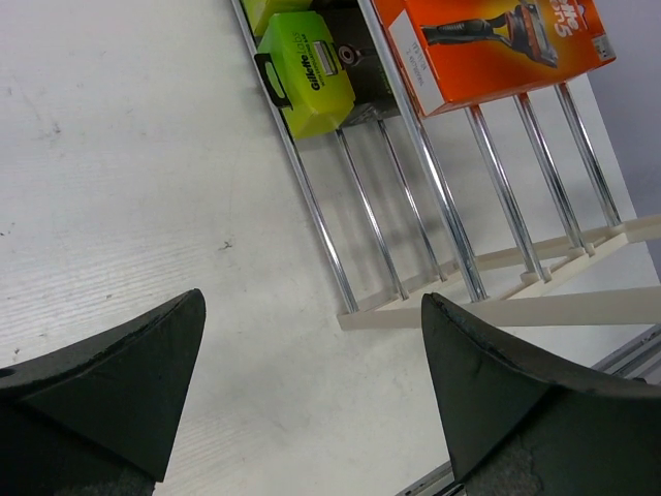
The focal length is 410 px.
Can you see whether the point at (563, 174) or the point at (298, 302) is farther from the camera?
point at (563, 174)
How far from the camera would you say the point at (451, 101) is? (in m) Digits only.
0.233
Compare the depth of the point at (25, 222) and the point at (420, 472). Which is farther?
point at (420, 472)
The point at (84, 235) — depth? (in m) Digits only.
0.332
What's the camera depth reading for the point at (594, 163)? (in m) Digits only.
0.329
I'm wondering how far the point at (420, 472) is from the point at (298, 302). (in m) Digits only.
0.225
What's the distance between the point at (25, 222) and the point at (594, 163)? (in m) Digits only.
0.460
